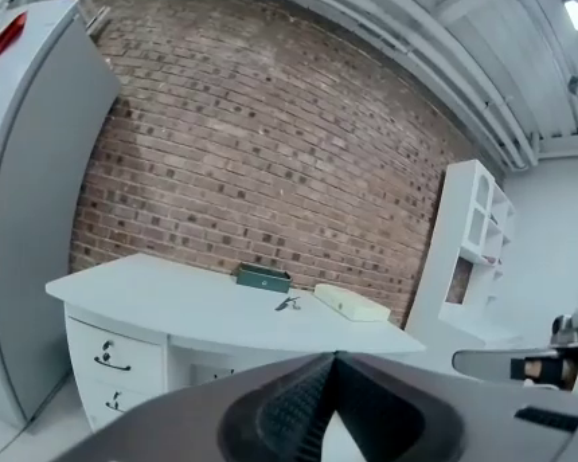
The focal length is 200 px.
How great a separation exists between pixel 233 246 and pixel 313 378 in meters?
0.997

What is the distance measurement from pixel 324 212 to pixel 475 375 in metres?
1.055

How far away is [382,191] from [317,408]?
1.329m

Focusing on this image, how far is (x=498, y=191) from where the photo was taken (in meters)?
1.172

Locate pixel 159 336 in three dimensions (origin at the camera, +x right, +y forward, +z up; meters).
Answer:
(-0.309, 0.410, -0.230)

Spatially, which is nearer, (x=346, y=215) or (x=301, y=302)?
(x=301, y=302)

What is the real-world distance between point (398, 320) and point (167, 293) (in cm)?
148.4

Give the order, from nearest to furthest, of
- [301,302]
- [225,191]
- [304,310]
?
[304,310] → [301,302] → [225,191]

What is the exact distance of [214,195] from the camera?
1003mm

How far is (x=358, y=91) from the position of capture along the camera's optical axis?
115.0 centimetres

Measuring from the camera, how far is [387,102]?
1206 mm

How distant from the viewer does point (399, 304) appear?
129.5 cm

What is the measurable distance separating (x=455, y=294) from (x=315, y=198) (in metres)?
1.570

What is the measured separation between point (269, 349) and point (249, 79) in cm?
124.7

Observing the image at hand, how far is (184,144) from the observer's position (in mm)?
959

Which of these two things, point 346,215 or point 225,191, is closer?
point 225,191

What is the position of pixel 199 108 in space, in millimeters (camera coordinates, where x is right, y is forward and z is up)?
(-467, 962, 620)

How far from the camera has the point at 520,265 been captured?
3.740ft

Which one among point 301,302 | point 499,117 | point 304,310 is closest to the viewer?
point 304,310

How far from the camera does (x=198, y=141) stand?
3.193 feet

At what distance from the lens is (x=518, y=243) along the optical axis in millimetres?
1240

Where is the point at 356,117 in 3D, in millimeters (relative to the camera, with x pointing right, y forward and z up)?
(394, 1156, 723)

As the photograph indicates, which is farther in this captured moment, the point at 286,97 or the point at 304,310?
the point at 286,97
